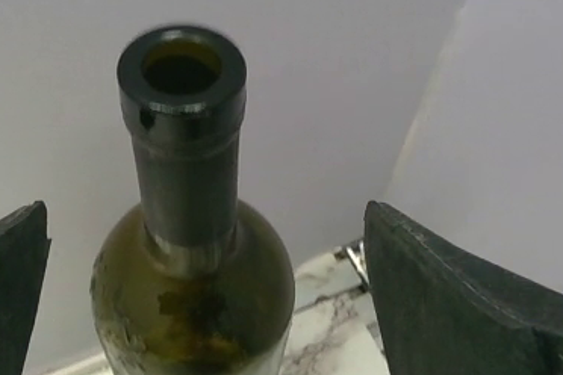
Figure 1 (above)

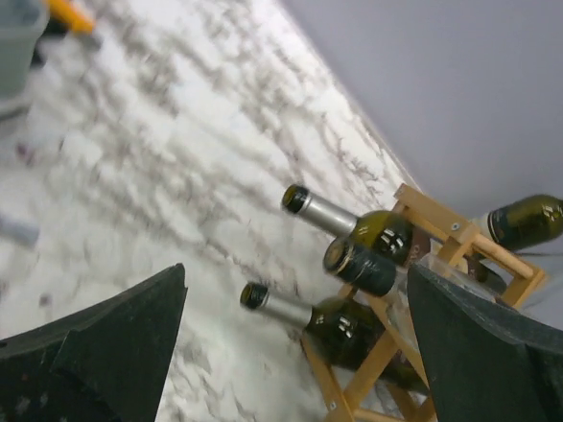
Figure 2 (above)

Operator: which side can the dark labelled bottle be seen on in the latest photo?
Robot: right
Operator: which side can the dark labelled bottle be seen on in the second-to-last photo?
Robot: left
